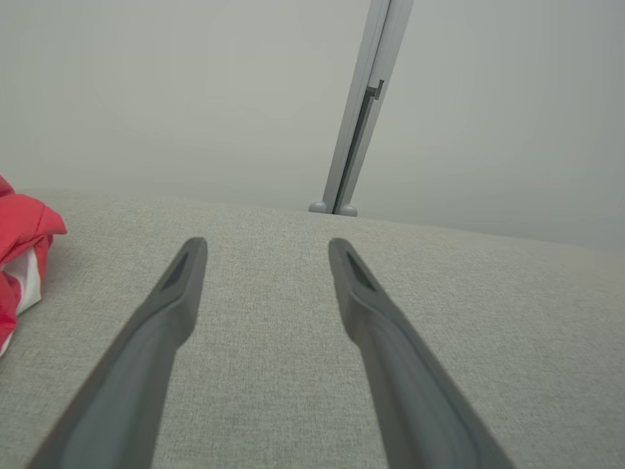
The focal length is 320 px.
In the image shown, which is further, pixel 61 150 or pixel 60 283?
pixel 61 150

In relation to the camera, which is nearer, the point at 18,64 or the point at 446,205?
the point at 18,64

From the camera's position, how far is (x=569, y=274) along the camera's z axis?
39.4 centimetres

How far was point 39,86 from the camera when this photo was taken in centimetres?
52.3

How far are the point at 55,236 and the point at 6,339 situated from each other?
12.8cm

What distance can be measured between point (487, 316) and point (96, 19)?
699 millimetres

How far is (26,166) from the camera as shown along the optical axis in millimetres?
605

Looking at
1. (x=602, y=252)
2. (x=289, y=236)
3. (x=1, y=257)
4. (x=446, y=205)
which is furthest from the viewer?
(x=446, y=205)

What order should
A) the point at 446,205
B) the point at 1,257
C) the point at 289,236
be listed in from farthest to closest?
the point at 446,205 > the point at 289,236 > the point at 1,257

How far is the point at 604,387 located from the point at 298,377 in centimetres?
23.6

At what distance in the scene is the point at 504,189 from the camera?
0.737 metres

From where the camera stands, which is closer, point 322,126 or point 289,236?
point 289,236

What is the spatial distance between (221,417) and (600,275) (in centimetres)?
46.3

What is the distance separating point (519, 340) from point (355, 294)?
266 mm

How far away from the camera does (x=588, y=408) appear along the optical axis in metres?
0.238

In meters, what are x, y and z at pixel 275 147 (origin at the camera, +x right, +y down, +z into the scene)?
(-0.076, -0.176, 0.639)

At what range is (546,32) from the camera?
566mm

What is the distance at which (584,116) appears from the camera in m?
0.654

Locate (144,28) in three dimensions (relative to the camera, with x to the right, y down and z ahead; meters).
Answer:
(-0.284, -0.351, 0.498)

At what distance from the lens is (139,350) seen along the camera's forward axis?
65 mm

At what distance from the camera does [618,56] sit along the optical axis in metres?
0.592

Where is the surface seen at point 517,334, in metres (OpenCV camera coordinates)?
(0.171, 0.084, 0.286)

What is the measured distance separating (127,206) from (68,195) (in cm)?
7.8
